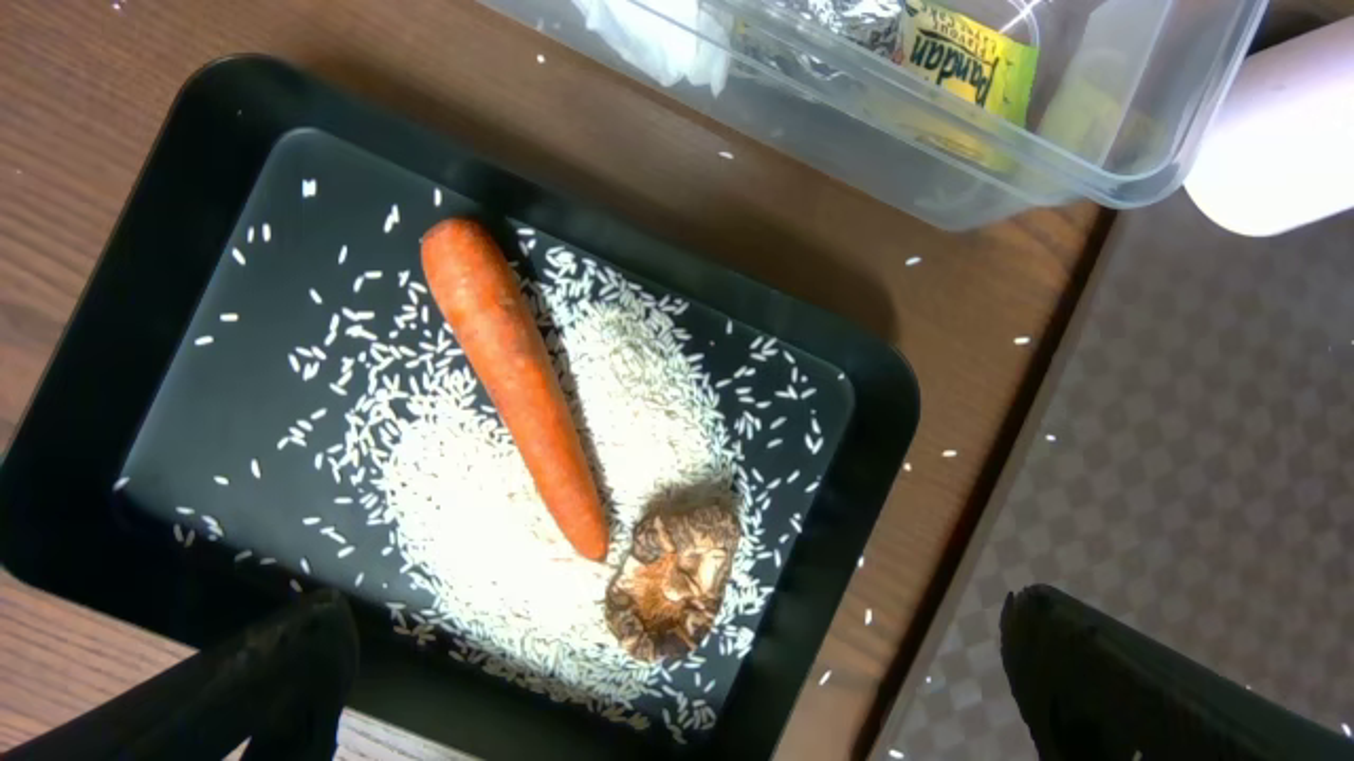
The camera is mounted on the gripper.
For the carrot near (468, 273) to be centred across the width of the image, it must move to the right.
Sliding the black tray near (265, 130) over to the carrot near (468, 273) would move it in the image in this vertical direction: down.
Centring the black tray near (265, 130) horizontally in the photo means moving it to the right.
